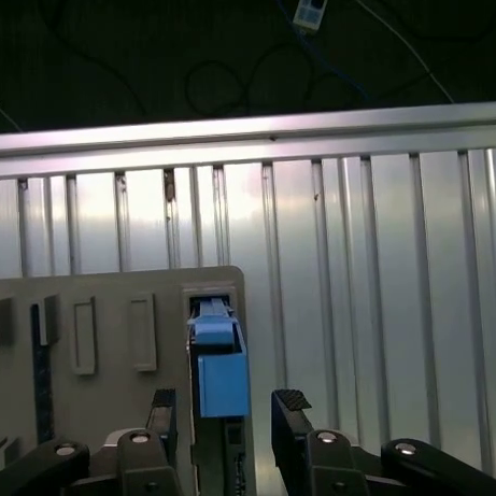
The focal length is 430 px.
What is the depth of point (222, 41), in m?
1.185
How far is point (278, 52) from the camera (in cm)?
118.5
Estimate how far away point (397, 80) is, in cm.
118.9
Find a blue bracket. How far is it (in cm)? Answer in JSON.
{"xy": [217, 342], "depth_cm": 18.1}
